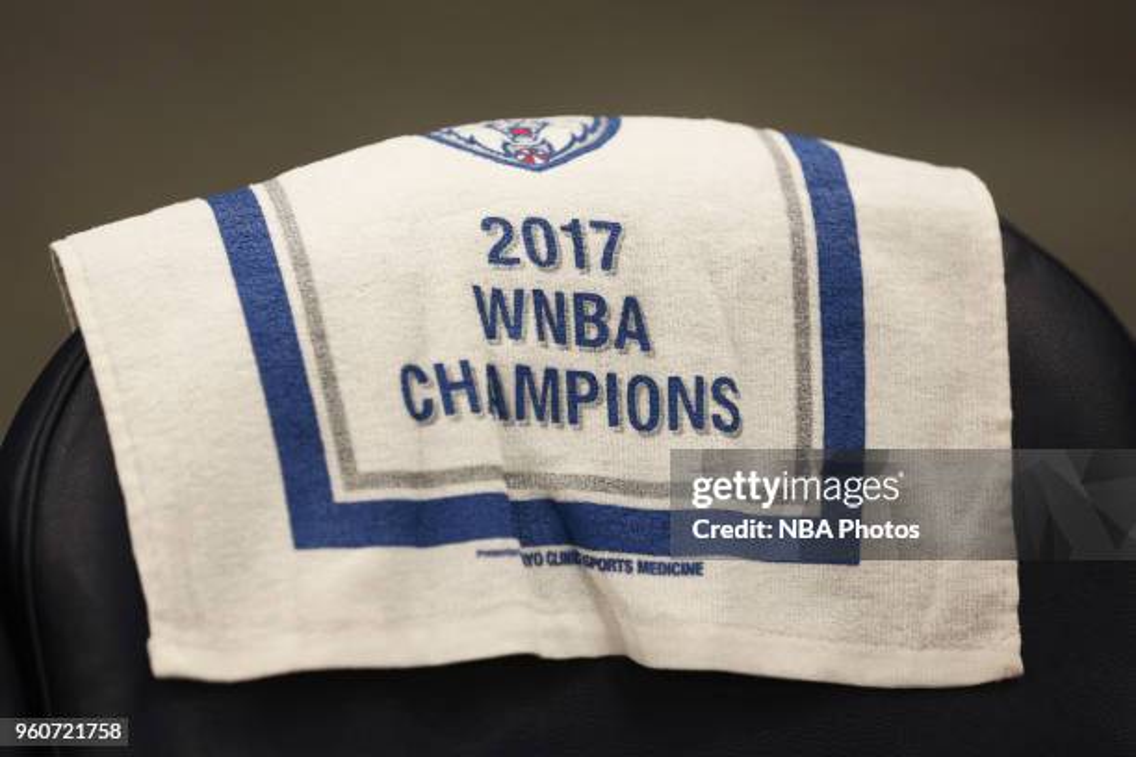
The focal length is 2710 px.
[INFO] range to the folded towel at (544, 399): 43.8 in
